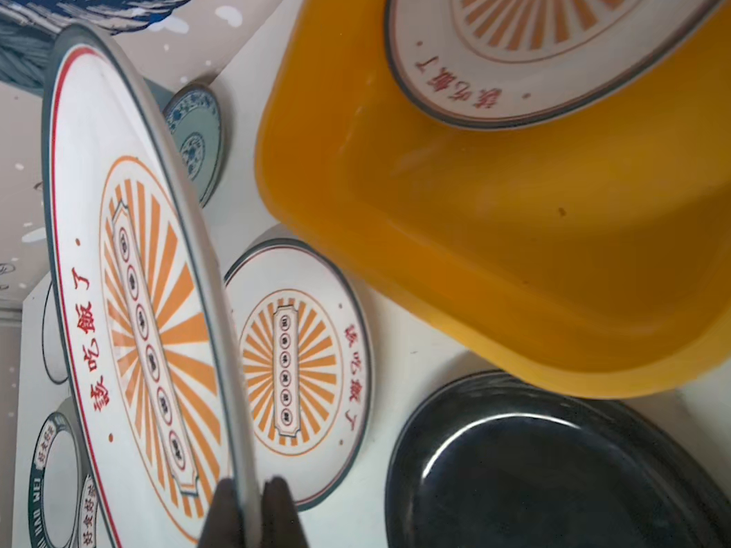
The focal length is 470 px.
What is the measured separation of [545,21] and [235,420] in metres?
0.251

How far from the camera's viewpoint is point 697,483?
207 millimetres

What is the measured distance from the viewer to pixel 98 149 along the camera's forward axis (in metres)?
0.142

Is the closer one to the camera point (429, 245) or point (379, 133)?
point (429, 245)

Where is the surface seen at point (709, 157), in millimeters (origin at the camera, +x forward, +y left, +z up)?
(229, -136, 47)

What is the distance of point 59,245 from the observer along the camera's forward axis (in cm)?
18.1

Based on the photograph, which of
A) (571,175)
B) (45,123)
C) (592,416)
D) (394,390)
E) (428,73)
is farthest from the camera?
(394,390)

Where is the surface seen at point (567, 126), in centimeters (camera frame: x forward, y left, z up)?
(25.9, -9.7, 7.0)

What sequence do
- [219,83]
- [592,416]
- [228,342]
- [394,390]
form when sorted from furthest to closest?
[219,83] → [394,390] → [592,416] → [228,342]

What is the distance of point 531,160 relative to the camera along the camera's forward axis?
26.8cm

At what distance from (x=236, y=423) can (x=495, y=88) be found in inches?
9.23

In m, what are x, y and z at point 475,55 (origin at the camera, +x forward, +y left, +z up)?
(0.275, -0.059, 0.115)

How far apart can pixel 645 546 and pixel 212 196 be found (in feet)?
1.239

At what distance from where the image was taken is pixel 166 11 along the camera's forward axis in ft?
1.324

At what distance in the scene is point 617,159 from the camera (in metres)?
0.247

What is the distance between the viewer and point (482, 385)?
0.840 ft

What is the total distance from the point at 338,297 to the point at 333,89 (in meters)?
0.134

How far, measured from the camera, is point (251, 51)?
0.432m

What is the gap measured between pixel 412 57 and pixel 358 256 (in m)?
0.127

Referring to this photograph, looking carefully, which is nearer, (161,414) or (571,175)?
(161,414)

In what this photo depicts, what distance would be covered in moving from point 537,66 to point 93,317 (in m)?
0.242

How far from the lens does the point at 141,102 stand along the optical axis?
0.087 m

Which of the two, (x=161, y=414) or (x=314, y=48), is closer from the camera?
(x=161, y=414)
